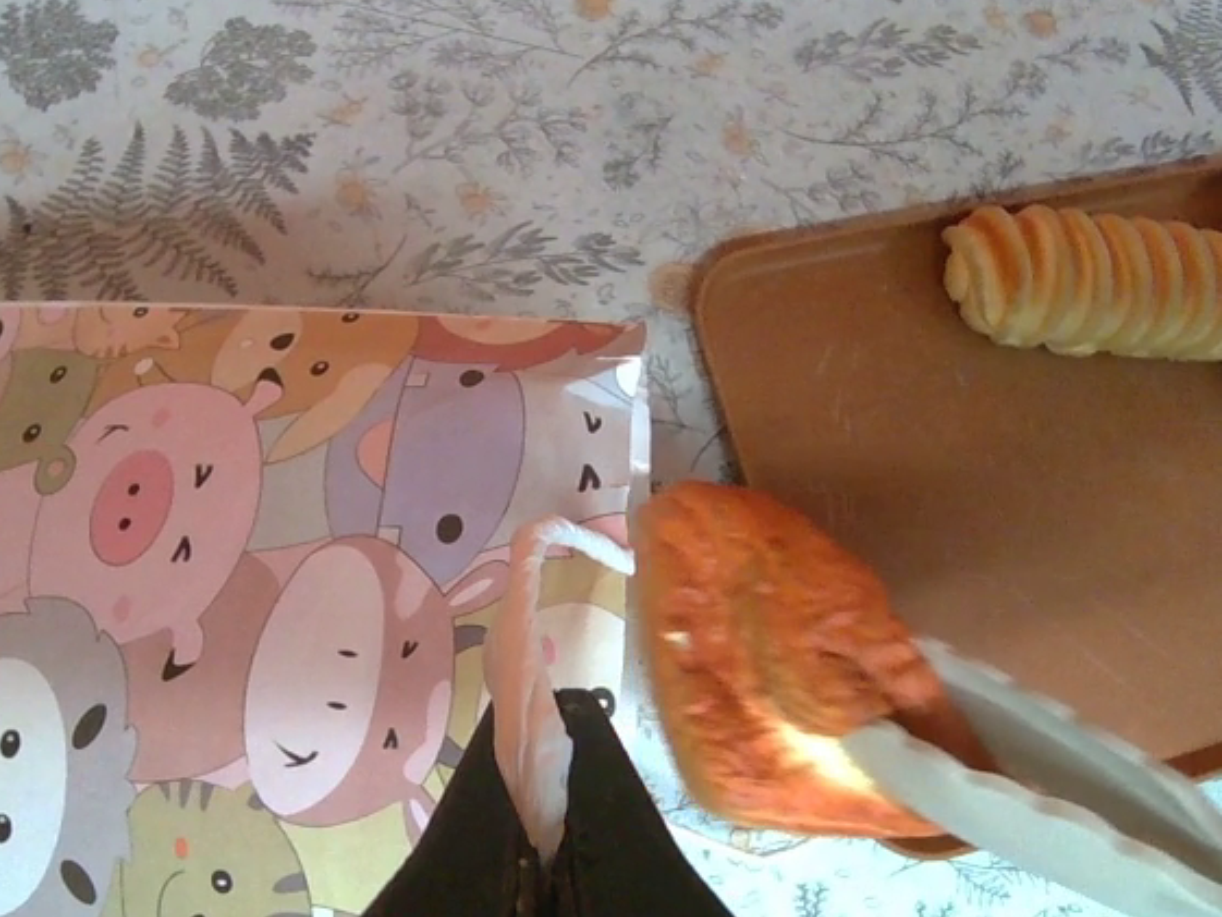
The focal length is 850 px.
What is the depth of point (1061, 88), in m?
0.454
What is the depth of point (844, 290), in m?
0.404
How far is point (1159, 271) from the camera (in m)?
0.372
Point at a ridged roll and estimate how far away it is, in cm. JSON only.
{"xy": [1094, 282], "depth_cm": 37.0}
